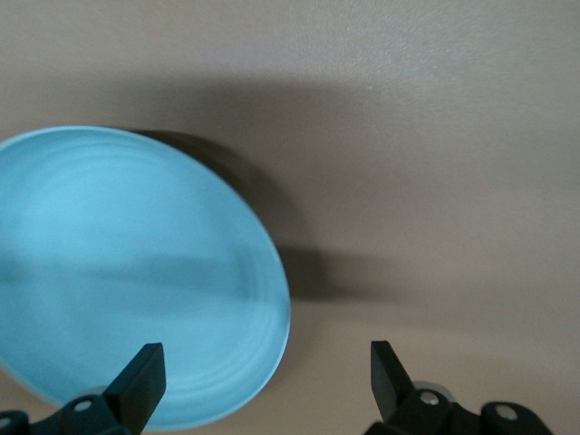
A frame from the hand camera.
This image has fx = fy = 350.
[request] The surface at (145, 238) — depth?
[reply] 20.2 centimeters.
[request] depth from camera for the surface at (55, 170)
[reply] 19.2 centimeters.
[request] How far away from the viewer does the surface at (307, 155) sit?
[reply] 18.1 centimeters.
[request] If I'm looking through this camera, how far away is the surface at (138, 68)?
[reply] 17.2 centimeters.
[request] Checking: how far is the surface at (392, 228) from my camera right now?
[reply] 19.1 centimeters.
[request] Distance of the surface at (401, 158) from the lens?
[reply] 17.7 centimeters.
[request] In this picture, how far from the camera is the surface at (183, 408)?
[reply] 22.5 centimeters.
